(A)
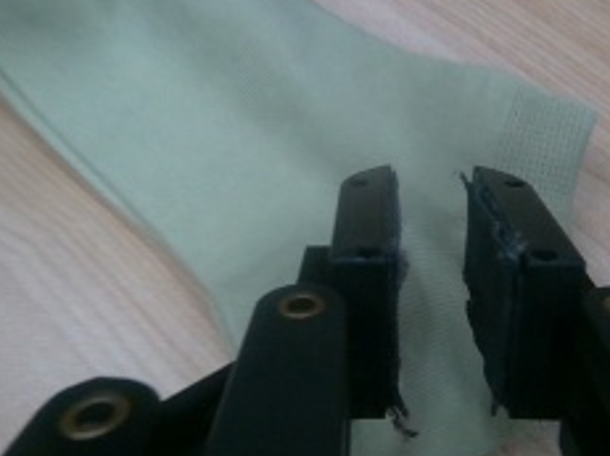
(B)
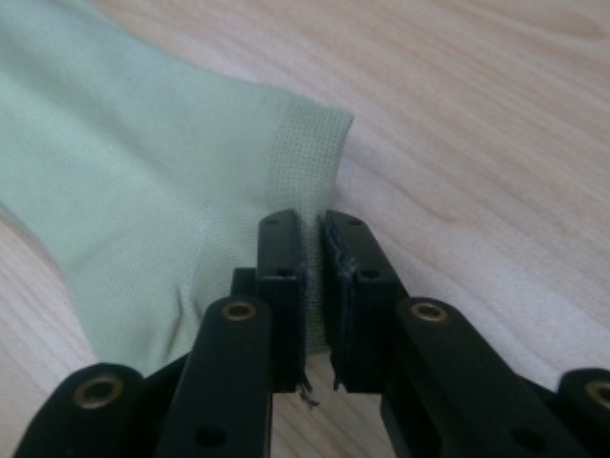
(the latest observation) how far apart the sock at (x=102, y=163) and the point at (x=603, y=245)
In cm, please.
Estimated: 15.9 cm.
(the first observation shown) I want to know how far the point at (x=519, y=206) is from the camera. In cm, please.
Around 8.5 cm.
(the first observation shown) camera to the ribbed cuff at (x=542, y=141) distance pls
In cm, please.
It's about 12.8 cm away.
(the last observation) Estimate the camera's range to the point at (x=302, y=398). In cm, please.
Somewhere near 10.6 cm.
